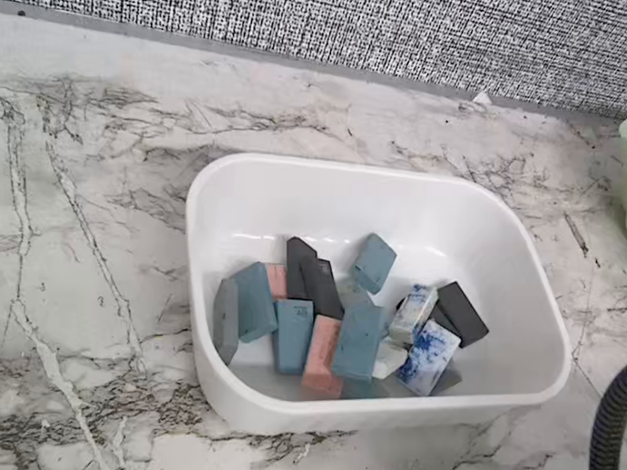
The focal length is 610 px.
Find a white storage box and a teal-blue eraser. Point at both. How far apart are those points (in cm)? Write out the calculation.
White storage box: pixel (451, 230), depth ≈ 45.3 cm
Teal-blue eraser: pixel (257, 320), depth ≈ 37.2 cm
Difference in the image plane ≈ 15.2 cm
Depth difference = 45.3 - 37.2 = 8.1 cm
Total distance = sqrt(difference in the image plane^2 + depth difference^2) = sqrt(15.2^2 + 8.1^2) = 17.2 cm
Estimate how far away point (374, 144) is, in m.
0.514
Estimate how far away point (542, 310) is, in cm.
40.6
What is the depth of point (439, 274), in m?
0.463
